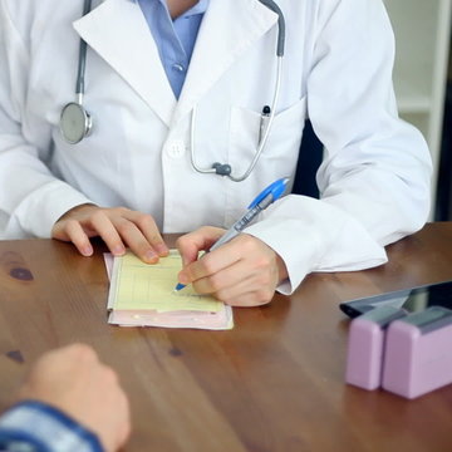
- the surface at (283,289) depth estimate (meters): 1.48
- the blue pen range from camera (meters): 1.55
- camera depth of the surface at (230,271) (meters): 1.45
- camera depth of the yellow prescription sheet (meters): 1.48
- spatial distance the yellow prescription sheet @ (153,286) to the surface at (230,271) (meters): 0.07
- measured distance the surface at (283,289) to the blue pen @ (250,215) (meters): 0.10
